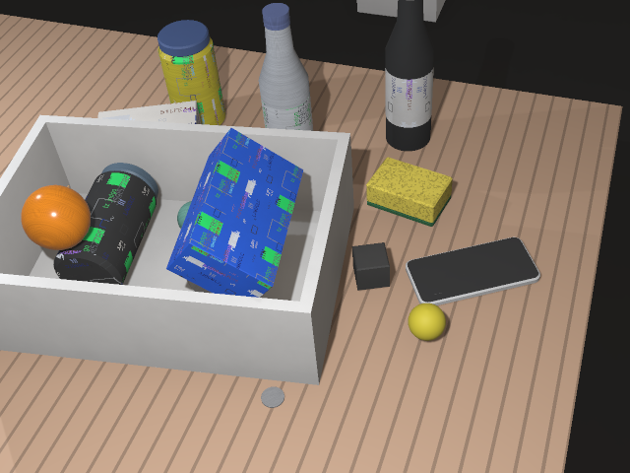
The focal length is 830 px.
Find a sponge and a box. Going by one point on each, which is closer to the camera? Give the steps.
Sponge: pixel (409, 191), depth: about 99.0 cm
Box: pixel (237, 219), depth: about 84.1 cm
Compare the depths: 84.1 < 99.0
Closer to the camera: box
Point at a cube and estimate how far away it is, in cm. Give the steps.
Position in the image: (371, 266)
Edges: (368, 245), (374, 288)
Apparent size = sqrt((374 - 368)^2 + (288 - 245)^2) = 43 px
True size: about 4.9 cm
Distance from the camera = focal length * true size / apparent size = 830 * 4.9 / 43 = 94.6 cm
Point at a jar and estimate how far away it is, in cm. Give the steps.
Position in the image: (192, 68)
Edges: (164, 79), (216, 69)
Apparent size = sqrt((216 - 164)^2 + (79 - 69)^2) = 53 px
True size: about 7.0 cm
Distance from the camera = focal length * true size / apparent size = 830 * 7.0 / 53 = 109.6 cm
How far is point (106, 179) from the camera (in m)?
0.972
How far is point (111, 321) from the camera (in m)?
0.833
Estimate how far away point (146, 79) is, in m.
1.245
